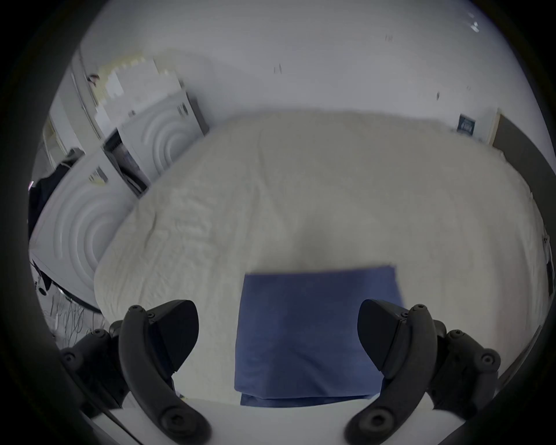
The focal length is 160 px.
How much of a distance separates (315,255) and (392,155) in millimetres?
398

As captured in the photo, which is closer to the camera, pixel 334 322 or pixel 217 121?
pixel 334 322

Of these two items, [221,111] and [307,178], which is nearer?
[307,178]

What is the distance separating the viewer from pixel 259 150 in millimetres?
522

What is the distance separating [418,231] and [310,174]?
0.912 ft

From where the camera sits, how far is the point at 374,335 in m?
0.07

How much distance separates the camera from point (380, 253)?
242 mm

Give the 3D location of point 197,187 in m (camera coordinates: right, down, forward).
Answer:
(-0.248, -0.108, 0.461)

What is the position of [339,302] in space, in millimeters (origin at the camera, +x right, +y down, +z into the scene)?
(82, 107, 196)

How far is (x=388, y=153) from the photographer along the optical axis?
39.4cm

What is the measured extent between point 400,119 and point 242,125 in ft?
2.75

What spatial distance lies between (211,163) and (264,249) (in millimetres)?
427

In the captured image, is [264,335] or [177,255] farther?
[177,255]

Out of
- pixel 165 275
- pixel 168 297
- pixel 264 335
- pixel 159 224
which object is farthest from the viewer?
pixel 159 224

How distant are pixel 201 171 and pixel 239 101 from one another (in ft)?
2.36

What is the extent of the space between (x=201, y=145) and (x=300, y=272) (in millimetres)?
771

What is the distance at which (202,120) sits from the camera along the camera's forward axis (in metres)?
1.03

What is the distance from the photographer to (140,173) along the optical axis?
62.0 centimetres

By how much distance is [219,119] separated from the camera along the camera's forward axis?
1.01 m

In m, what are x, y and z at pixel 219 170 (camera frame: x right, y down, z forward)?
(-0.192, -0.169, 0.492)

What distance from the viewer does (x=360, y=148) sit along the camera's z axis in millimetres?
429

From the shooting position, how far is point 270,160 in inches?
18.30

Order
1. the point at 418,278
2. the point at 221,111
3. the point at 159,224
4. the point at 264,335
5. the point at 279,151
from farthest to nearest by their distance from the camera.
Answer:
1. the point at 221,111
2. the point at 279,151
3. the point at 159,224
4. the point at 418,278
5. the point at 264,335
